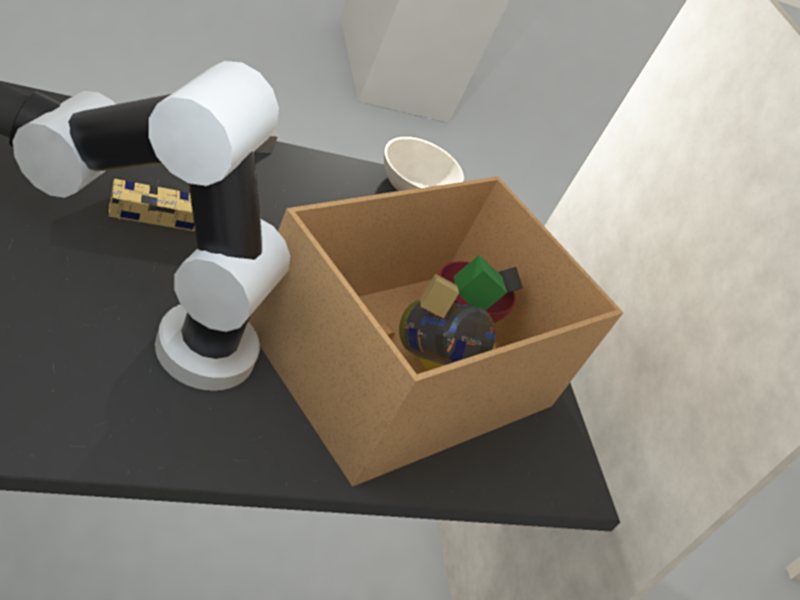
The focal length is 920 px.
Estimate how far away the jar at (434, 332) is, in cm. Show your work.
Physical size ≈ 14.0 cm
Opposite edges: (399, 330), (494, 336)
Size in pixels = √((494 − 399)² + (336 − 330)²) = 95 px
Distance from the camera = focal length × physical size ÷ size in pixels = 920 × 14.0 ÷ 95 = 135.6 cm
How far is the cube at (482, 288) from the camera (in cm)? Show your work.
Physical size ≈ 6.6 cm
Opposite edges: (464, 267), (494, 301)
Size in pixels = √((494 − 464)² + (301 − 267)²) = 45 px
Distance from the camera = focal length × physical size ÷ size in pixels = 920 × 6.6 ÷ 45 = 134.9 cm
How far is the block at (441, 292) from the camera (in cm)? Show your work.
Physical size ≈ 4.8 cm
Opposite edges: (430, 311), (448, 281)
Size in pixels = √((448 − 430)² + (311 − 281)²) = 35 px
Distance from the camera = focal length × physical size ÷ size in pixels = 920 × 4.8 ÷ 35 = 126.2 cm
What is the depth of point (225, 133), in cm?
98.3
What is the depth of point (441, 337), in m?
1.250
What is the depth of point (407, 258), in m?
1.459
